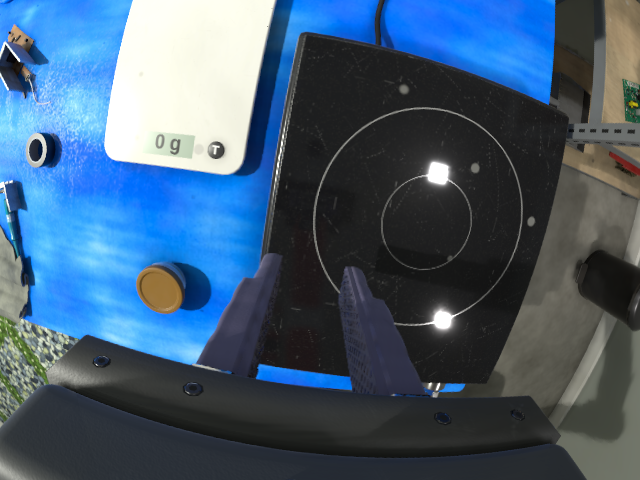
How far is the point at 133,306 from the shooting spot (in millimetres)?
378

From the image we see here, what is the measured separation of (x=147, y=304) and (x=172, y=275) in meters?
0.06

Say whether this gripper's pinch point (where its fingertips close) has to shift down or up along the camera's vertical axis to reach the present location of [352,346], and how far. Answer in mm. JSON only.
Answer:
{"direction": "down", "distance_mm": 23}

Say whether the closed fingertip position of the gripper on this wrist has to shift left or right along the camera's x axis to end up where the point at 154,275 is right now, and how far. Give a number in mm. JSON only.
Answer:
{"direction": "left", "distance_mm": 178}

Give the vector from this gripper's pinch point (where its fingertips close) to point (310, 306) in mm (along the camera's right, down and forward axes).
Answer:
(-3, 39, 101)

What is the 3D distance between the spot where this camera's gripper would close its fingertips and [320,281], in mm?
96

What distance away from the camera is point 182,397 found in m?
0.06

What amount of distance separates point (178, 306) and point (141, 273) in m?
0.06

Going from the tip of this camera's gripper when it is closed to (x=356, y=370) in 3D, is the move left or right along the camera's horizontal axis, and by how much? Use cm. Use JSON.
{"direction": "right", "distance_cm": 2.0}

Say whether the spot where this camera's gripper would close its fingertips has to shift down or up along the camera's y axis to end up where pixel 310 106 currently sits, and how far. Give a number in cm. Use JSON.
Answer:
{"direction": "up", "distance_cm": 13.5}

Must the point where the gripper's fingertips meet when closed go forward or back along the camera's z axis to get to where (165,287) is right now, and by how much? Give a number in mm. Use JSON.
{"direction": "forward", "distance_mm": 133}

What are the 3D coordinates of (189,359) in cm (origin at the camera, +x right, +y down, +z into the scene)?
(-17.4, 15.9, 39.9)

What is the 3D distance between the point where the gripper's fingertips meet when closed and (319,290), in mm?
100

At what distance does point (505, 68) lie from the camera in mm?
307

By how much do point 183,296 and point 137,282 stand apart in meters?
0.06

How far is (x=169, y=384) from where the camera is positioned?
6.4 cm

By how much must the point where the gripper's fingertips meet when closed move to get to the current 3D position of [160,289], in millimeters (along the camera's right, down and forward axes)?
(-174, 32, 134)

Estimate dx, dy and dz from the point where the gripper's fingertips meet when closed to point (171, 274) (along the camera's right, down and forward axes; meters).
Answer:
(-0.156, 0.013, 0.128)

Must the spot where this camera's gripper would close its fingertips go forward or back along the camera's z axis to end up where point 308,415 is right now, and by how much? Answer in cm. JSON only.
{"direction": "back", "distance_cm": 14.2}

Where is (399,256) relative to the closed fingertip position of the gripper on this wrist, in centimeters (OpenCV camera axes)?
(7.8, -0.9, 8.9)
